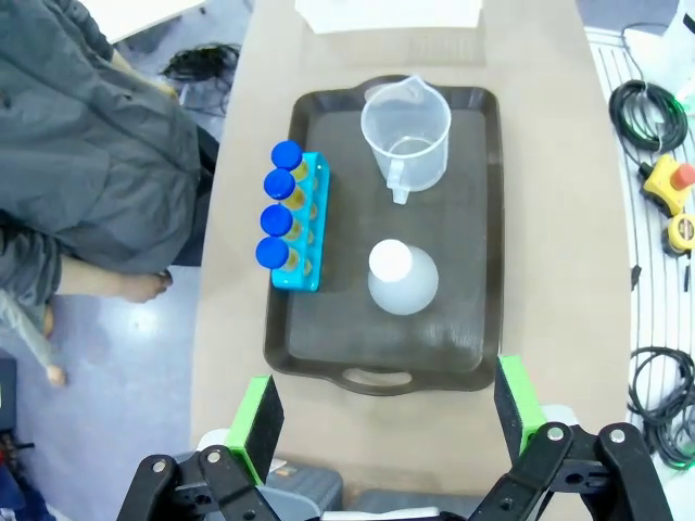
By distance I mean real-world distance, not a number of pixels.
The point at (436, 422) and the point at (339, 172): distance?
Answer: 35.0 cm
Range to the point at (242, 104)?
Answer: 59.3 cm
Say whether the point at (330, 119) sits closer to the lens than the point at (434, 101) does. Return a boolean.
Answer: False
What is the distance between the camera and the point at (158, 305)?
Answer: 162.0 cm
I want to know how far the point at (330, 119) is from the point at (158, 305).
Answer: 141.1 cm
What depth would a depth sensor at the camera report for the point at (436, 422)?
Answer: 45.0 cm
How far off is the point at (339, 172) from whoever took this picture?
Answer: 52.7 cm
